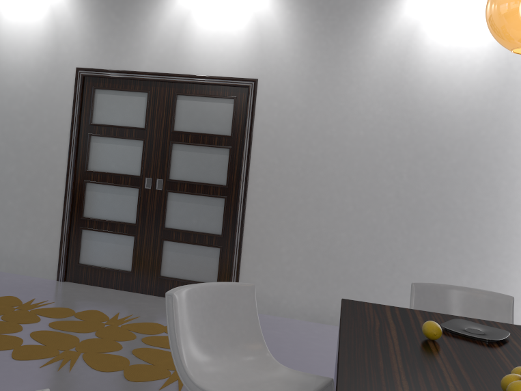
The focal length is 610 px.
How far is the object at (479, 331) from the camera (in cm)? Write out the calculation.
Endpoints: (444, 322), (506, 338)
Physical size ≈ 25.5 cm
Size in the image = √((506 − 444)² + (338 − 322)²) = 64 px
Distance from the camera = focal length × physical size / size in the image = 610 × 25.5 / 64 = 243.0 cm
